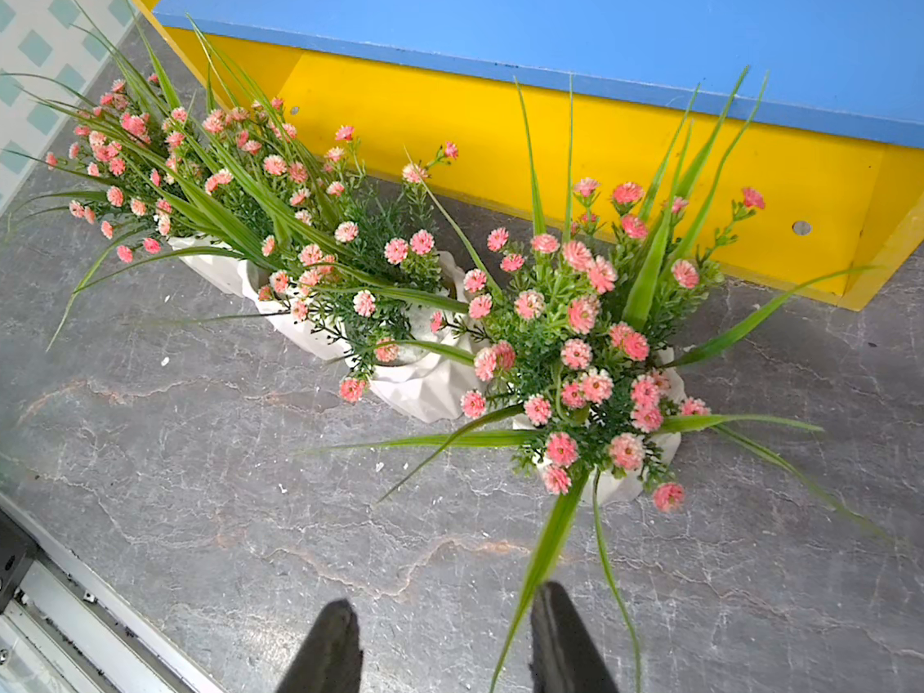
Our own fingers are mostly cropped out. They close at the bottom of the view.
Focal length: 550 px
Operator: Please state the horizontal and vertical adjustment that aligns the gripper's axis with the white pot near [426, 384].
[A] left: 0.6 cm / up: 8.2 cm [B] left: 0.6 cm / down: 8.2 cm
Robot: [B]
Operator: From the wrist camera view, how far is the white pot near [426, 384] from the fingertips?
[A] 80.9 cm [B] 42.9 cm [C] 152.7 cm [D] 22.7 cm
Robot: [D]
